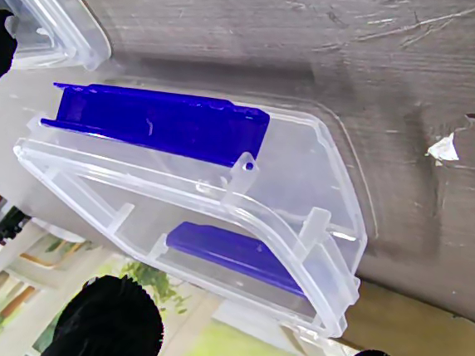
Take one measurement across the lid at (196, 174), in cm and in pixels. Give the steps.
Actual size ≈ 19.8 cm
Edges: (57, 116), (364, 246)
Size in pixels = √((364 − 57)² + (246 − 116)²) = 333 px
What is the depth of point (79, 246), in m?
0.937
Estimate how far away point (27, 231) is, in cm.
106.7
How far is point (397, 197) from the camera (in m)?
0.239
